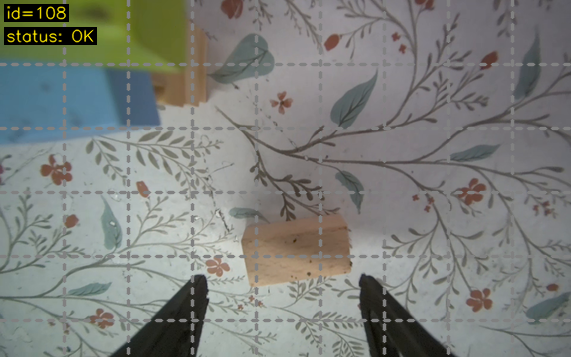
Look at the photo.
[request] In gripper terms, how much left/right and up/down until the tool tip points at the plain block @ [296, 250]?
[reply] To center the plain block @ [296, 250] on the tool axis, the gripper moves 0.3 inches to the right and 0.1 inches up.
